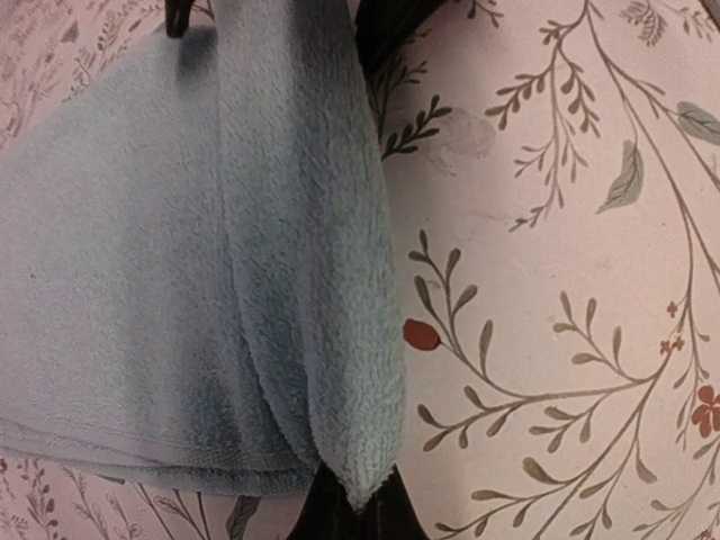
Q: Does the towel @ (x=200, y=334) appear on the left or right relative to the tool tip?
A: Easy: left.
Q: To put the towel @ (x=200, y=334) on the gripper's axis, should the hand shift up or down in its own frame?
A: Go up.
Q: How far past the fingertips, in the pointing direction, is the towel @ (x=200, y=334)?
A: Around 2.4 cm to go.
